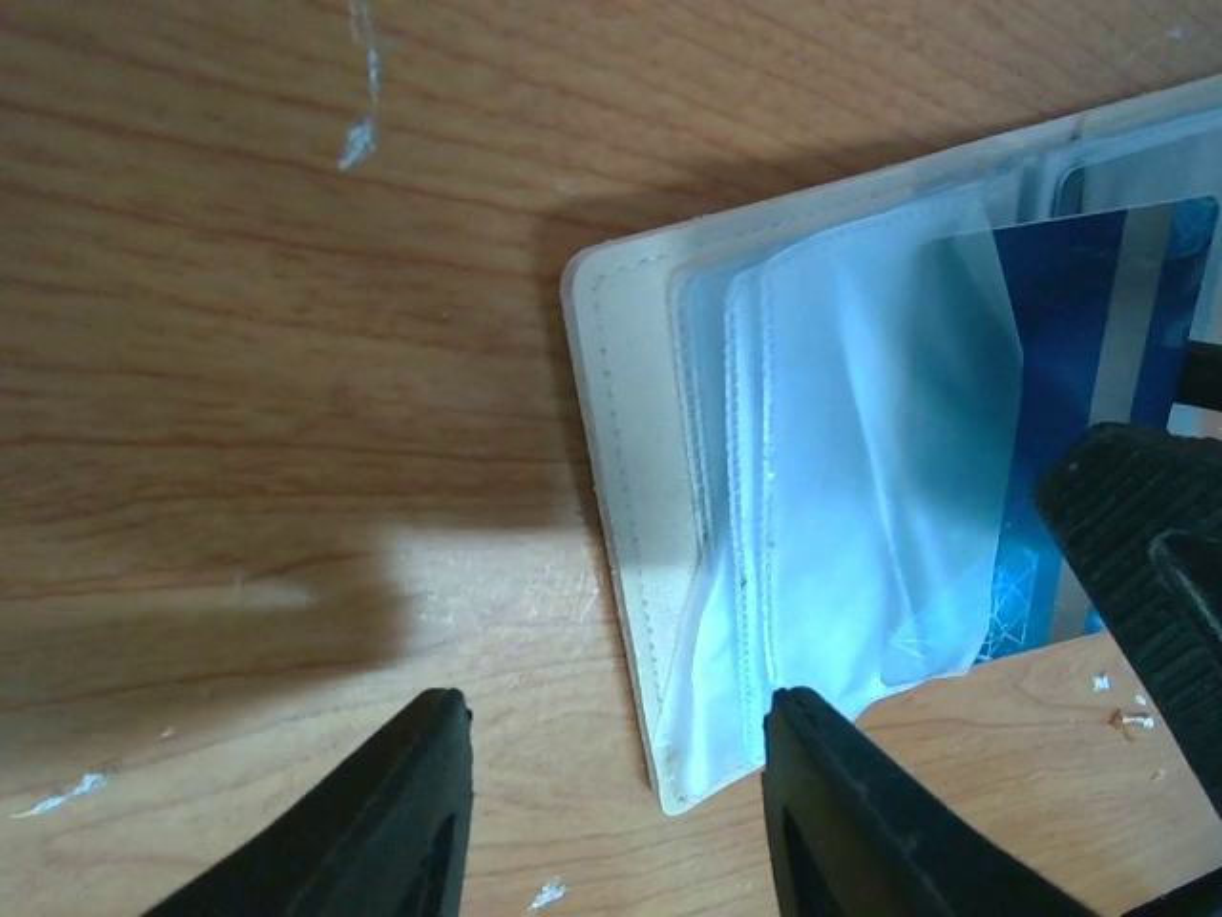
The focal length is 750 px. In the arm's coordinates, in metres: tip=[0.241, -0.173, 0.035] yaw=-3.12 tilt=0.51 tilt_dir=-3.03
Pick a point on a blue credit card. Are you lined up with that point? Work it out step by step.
Blue credit card: pixel (1108, 383)
Going straight down, the gripper lands at: (537, 635)
Error right in the image ≈ 0.096 m
Error up in the image ≈ 0.032 m
Image right, in the arm's axes = (cos(yaw), sin(yaw)) = (cos(-3.12), sin(-3.12)) = (-1.000, -0.022)
Image up, in the arm's axes = (-sin(yaw), cos(yaw)) = (0.022, -1.000)
Move = error right × image right + error up × image up = 0.096 × (-1.000, -0.022) + 0.032 × (0.022, -1.000) = (-0.095, -0.034) m
Goal = tip + move = (0.241, -0.173) + (-0.095, -0.034) = (0.146, -0.207) m
Length of the move = √((-0.095)² + (-0.034)²) = 0.101 m
Lined up (within 0.02 m)? 0.101 ≥ 0.02, so no
